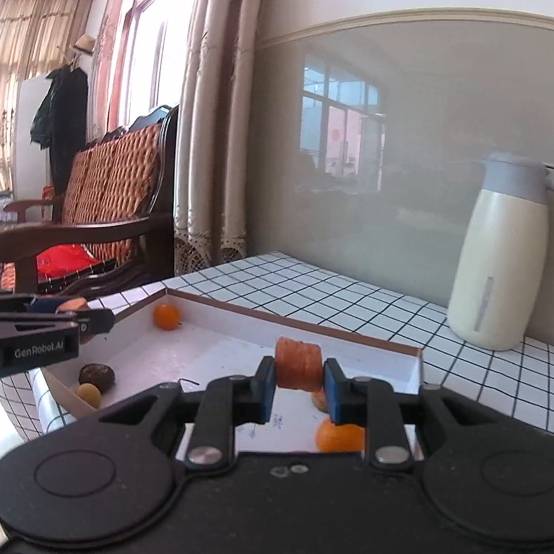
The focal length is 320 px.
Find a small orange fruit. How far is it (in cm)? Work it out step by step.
Location: (166, 316)
Endpoints: (166, 303), (166, 330)
Apparent size = 330 - 303 = 27 px
Actual size ≈ 3.4 cm
Distance from the camera = focal length * actual size / apparent size = 320 * 3.4 / 27 = 40.3 cm
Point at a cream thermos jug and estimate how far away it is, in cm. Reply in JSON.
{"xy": [500, 268], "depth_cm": 35.7}
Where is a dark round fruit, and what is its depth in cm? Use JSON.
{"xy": [100, 376], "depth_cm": 25.8}
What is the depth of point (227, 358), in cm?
34.6
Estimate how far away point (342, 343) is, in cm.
33.7
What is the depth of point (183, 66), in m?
0.668
